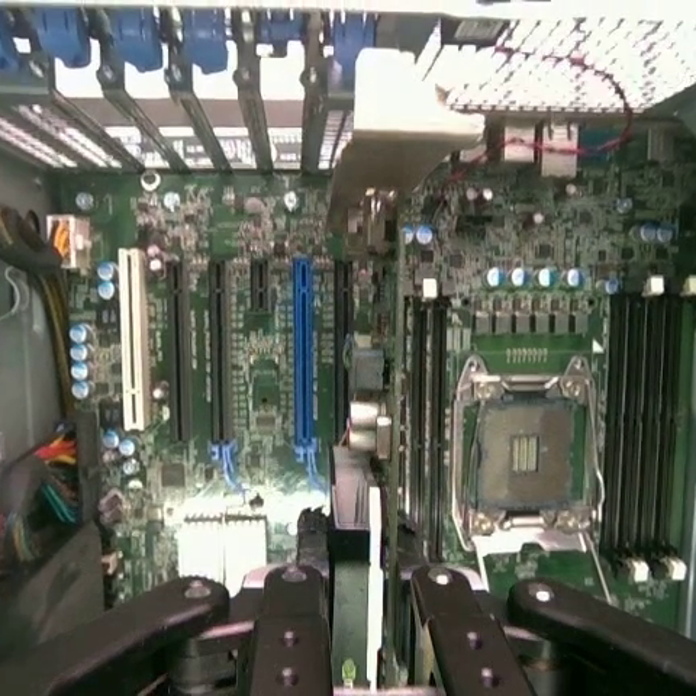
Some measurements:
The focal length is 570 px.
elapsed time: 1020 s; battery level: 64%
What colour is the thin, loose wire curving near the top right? Red
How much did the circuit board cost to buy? I can't tell the board's price from the photo.
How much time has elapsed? The elapsed time is 1020 s.
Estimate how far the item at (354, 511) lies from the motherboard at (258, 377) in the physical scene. 16.5cm
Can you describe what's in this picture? A black gripper reaches into an open computer case, over a green circuit board with expansion slots, memory slots and a processor socket.
